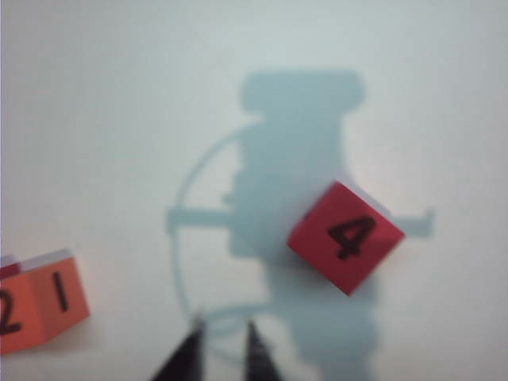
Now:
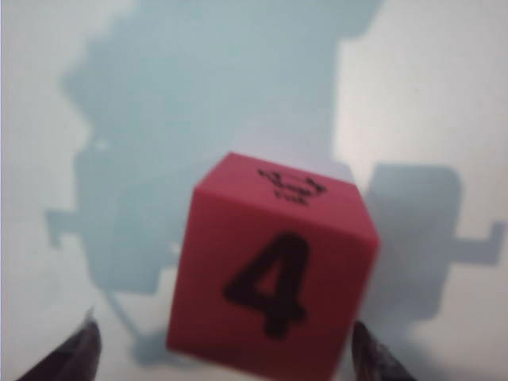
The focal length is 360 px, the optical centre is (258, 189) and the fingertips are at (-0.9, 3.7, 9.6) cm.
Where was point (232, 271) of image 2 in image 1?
[337, 222]
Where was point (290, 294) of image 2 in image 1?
[358, 242]
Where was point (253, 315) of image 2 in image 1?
[336, 245]
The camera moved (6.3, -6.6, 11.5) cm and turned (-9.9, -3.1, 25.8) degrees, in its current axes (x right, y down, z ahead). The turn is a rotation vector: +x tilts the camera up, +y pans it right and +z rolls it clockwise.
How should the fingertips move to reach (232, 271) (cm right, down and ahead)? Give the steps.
Match in image 1: (337, 222)
Lens distortion: small
Corrected for the turn = (337, 222) rotated by (9.9, 3.1, -25.8) degrees = (350, 119)
Shift in y = 119 - 271 = -152 px
Pixels from centre = 119 - 189 = -70 px
Depth = (focal length · move down - pixels from centre · move ahead) / shift = (360 · (-6.6) - (-70) · 11.5) / (-152) = (-2376 - (-805)) / (-152) = -1571 / (-152) = 10.3 cm
Right of the camera = (x - centre x) · depth / focal length = (232 - 258) · 10.3 / 360 = -0.7 cm
Down from the camera = (y - centre y) · depth / focal length = (271 - 189) · 10.3 / 360 = 2.3 cm
Offset = (right, down, depth) - fingertips = (-0.7, 2.3, 10.3) - (-0.9, 3.7, 9.6) = (0.2, -1.4, 0.7) cm
Between the fingers? maybe
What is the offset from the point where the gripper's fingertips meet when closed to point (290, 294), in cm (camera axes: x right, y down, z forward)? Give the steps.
Match in image 1: (358, 242)
Lens distortion: small
Corrected for the turn = (358, 242) rotated by (9.9, 3.1, -25.8) degrees = (378, 128)
Shift in y = 128 - 294 = -166 px
Pixels from centre = 128 - 189 = -61 px
Depth = (focal length · move down - pixels from centre · move ahead) / shift = (360 · (-6.6) - (-61) · 11.5) / (-166) = (-2376 - (-701.5)) / (-166) = -1674.5 / (-166) = 10.1 cm
Right of the camera = (x - centre x) · depth / focal length = (290 - 258) · 10.1 / 360 = 0.9 cm
Down from the camera = (y - centre y) · depth / focal length = (294 - 189) · 10.1 / 360 = 2.9 cm
Offset = (right, down, depth) - fingertips = (0.9, 2.9, 10.1) - (-0.9, 3.7, 9.6) = (1.8, -0.8, 0.5) cm
Between the fingers? maybe
